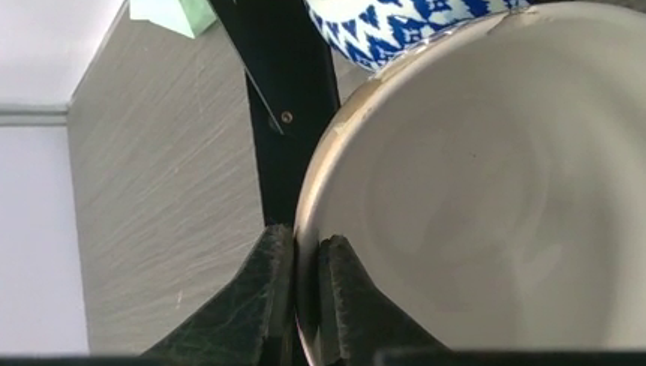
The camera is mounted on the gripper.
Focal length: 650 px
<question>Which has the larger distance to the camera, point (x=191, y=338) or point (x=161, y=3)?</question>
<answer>point (x=161, y=3)</answer>
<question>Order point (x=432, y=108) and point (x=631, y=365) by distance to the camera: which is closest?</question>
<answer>point (x=631, y=365)</answer>
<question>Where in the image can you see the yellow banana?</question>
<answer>not in view</answer>
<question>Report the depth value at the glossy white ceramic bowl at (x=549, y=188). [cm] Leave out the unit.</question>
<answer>17.2</answer>
